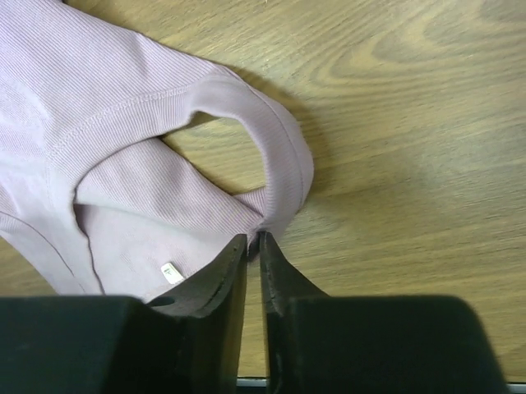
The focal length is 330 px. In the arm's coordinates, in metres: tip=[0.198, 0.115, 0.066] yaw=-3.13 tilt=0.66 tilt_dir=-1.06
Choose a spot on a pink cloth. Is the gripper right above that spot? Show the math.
Pink cloth: at (101, 205)
Spot straight below the gripper: (253, 241)
Gap right in the image ≈ -0.131 m
Gap up in the image ≈ -0.008 m (measured in the arm's xy plane; from this camera angle, the point appears above the landing spot)
Image right, in the arm's axes = (cos(yaw), sin(yaw)) = (cos(-3.13), sin(-3.13)) = (-1.000, -0.012)
Image up, in the arm's axes = (-sin(yaw), cos(yaw)) = (0.012, -1.000)
Move = gap right · image right + gap up · image up = -0.131 · (-1.000, -0.012) + (-0.008) · (0.012, -1.000) = (0.131, 0.010) m
New position = tip + move = (0.198, 0.115) + (0.131, 0.010) = (0.329, 0.125) m
Length of the move = √(0.131² + 0.010²) = 0.131 m
Lined up (within 0.02 m)? 0.131 ≥ 0.02, so no
